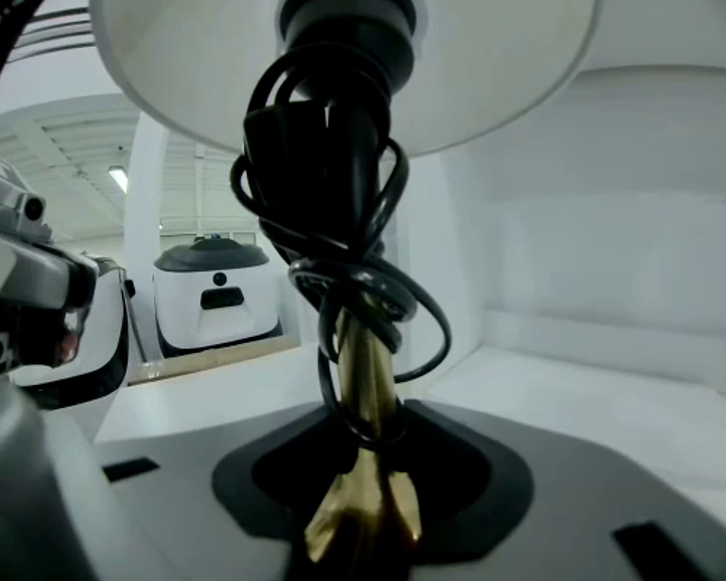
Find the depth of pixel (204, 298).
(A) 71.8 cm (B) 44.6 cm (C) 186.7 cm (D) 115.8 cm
(A) 71.8 cm
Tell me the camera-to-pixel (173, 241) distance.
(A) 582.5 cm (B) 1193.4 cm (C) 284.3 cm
(C) 284.3 cm
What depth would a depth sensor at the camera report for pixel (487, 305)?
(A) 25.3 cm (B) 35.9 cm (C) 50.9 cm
(B) 35.9 cm
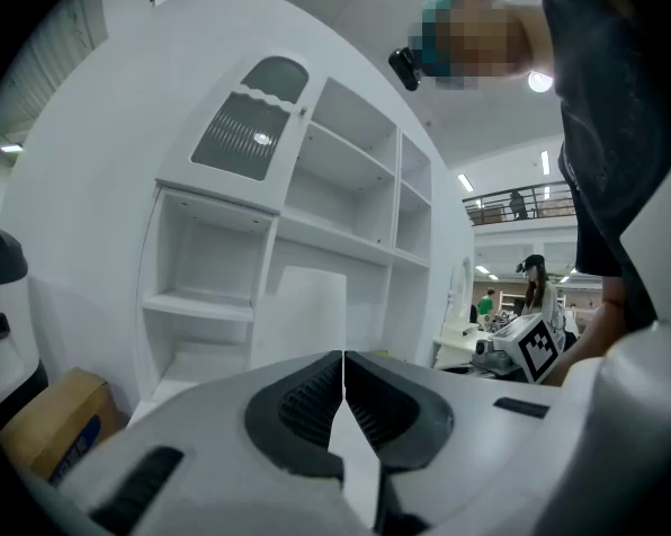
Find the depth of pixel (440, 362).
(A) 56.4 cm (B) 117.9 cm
(B) 117.9 cm
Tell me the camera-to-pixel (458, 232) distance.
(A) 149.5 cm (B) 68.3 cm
(A) 149.5 cm
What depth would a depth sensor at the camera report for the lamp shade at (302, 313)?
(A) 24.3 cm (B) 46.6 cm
(A) 24.3 cm
